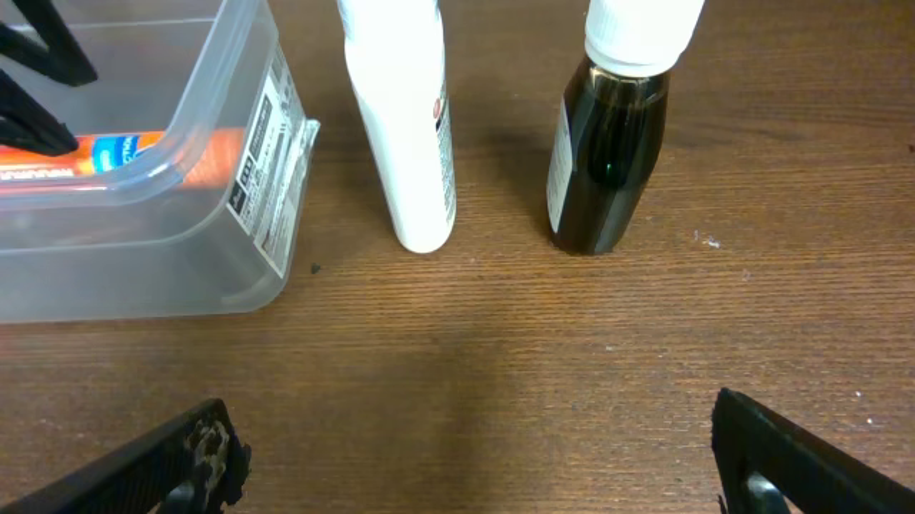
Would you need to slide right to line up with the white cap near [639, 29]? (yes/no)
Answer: yes
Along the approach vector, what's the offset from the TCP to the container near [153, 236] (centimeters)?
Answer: The container near [153, 236]: 5.9cm.
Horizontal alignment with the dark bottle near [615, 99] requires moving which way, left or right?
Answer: right
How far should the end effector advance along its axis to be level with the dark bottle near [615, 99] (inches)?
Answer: Something like 3.2in.
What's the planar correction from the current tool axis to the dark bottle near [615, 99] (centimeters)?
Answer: Shift 5.0cm to the right and 5.6cm up.
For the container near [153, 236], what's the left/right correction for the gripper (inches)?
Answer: Something like 3.7in to the left.
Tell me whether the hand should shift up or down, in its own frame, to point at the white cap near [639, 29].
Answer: Move up.
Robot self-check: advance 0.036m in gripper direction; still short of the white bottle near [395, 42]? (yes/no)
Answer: yes
